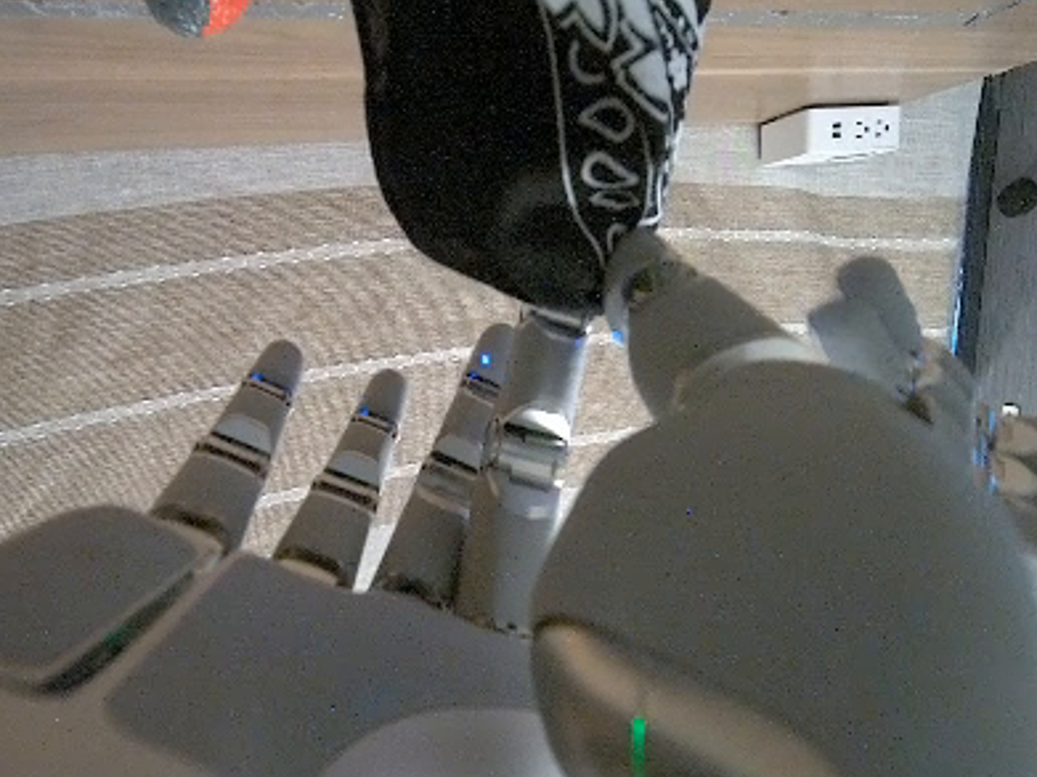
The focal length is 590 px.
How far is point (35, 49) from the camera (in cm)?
31.4
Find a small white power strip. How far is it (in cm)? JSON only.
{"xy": [836, 131], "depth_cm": 65.4}
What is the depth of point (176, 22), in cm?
22.1
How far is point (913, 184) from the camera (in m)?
0.759
